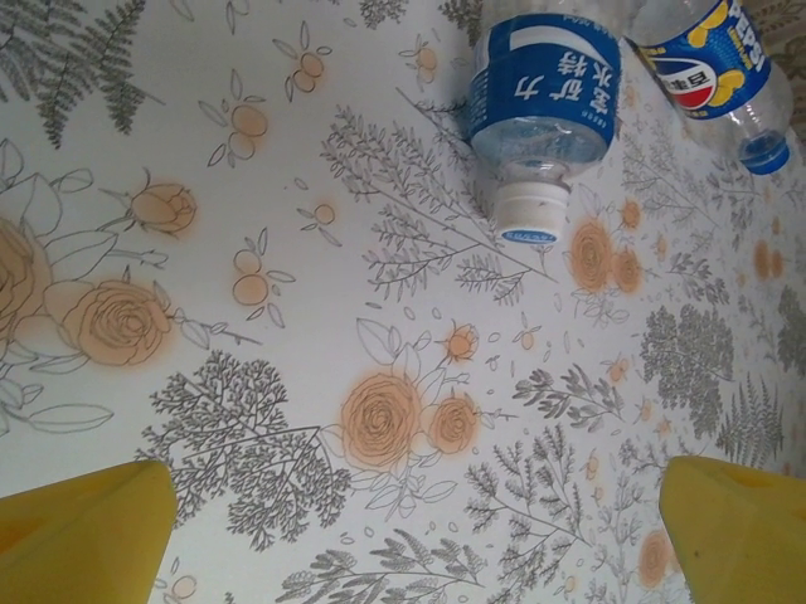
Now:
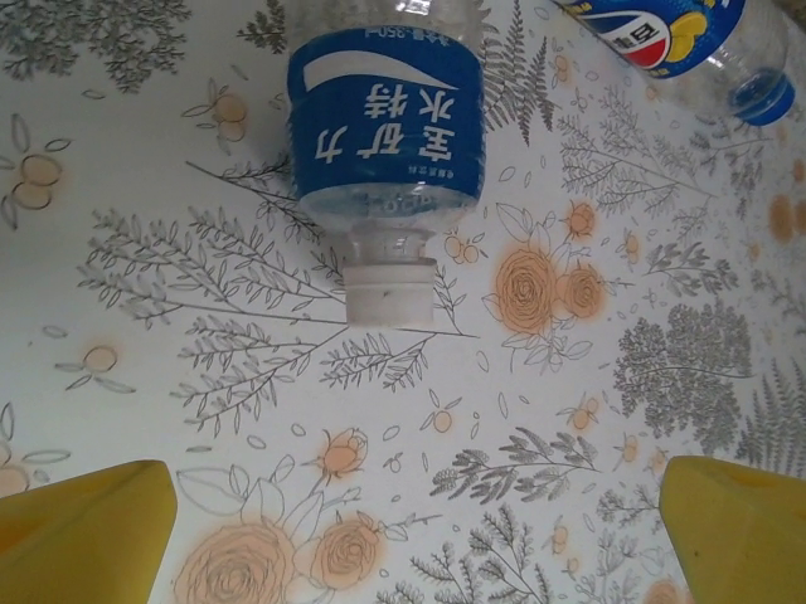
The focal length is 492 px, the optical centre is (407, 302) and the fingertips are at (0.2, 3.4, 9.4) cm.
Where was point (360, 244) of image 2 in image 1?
[519, 169]
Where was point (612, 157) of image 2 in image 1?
[655, 174]
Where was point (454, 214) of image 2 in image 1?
[590, 159]
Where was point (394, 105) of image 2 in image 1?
[578, 68]
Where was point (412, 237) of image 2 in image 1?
[560, 169]
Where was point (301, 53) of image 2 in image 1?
[507, 24]
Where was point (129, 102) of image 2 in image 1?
[369, 34]
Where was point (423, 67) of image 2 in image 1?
[598, 48]
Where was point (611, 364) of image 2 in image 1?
[640, 335]
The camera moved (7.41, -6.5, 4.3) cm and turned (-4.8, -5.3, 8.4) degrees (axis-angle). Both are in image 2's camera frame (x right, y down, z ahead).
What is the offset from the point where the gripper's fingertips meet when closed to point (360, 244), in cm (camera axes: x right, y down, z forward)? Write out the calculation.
In image 1: (519, 169)
Lens distortion: small
Without the rotation = (519, 169) rotated by (4.8, 5.3, -8.4) degrees = (547, 100)
Parallax in x = 547 - 360 = 187 px
Pixels from centre = 547 - 407 = 140 px
Depth = (focal length * move right - pixels from centre * move ahead) / parallax = (492 * 7.41 - 140 * 4.3) / 187 = (3645.72 - 602) / 187 = 3043.72 / 187 = 16.3 cm
Right of the camera = (x - centre x) * depth / focal length = (360 - 407) * 16.3 / 492 = -1.6 cm
Down from the camera = (y - centre y) * depth / focal length = (244 - 302) * 16.3 / 492 = -1.9 cm
Offset = (right, down, depth) - fingertips = (-1.6, -1.9, 16.3) - (0.2, 3.4, 9.4) = (-1.8, -5.3, 6.9) cm
Between the fingers? no
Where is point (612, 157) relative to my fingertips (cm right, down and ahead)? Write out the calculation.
In image 1: (655, 174)
Lens distortion: small
Without the rotation = (655, 174) rotated by (4.8, 5.3, -8.4) degrees = (697, 79)
Parallax in x = 697 - 612 = 85 px
Pixels from centre = 697 - 407 = 290 px
Depth = (focal length * move right - pixels from centre * move ahead) / parallax = (492 * 7.41 - 290 * 4.3) / 85 = (3645.72 - 1247) / 85 = 2398.72 / 85 = 28.2 cm
Right of the camera ≈ 11.9 cm
Down from the camera ≈ -8.4 cm
Offset = (right, down, depth) - fingertips = (11.9, -8.4, 28.2) - (0.2, 3.4, 9.4) = (11.7, -11.8, 18.8) cm
Between the fingers? no
